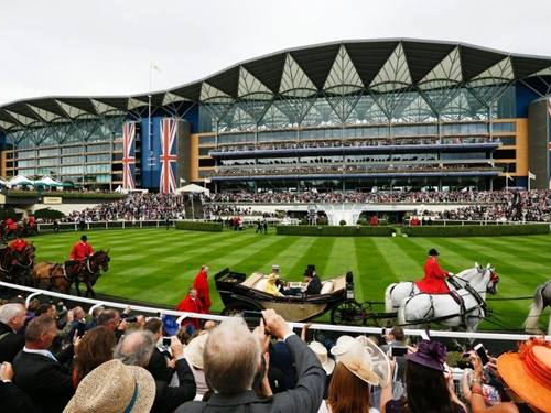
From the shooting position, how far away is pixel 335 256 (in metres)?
18.9

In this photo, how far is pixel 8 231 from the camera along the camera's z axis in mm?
26685

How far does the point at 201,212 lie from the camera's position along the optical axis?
55.1 meters

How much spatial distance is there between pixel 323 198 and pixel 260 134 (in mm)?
22915

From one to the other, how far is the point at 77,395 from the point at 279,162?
6987cm

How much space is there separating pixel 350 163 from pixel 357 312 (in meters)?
59.9

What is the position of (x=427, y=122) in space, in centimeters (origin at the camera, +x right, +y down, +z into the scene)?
(2857, -1578, 6418)

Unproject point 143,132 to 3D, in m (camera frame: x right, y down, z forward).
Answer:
(-29.82, -16.77, 79.29)

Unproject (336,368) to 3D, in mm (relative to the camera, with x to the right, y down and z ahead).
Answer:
(410, 1082, 2296)

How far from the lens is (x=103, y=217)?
150 ft

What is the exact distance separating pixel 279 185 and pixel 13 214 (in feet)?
142

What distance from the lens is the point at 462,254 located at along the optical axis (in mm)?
18643

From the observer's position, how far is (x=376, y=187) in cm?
6428

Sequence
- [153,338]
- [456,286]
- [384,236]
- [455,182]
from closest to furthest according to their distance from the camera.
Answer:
[153,338], [456,286], [384,236], [455,182]

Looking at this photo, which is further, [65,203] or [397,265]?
[65,203]

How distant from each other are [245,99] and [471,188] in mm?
47276

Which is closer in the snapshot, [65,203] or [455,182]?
[65,203]

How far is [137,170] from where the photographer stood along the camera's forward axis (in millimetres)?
79332

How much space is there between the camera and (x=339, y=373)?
226 cm

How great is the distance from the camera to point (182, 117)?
80603 millimetres

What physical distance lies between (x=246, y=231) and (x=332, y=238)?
30.4 ft

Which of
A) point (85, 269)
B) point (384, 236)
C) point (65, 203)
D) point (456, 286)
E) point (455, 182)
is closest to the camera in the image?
point (456, 286)

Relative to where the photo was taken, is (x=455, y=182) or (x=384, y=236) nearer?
(x=384, y=236)
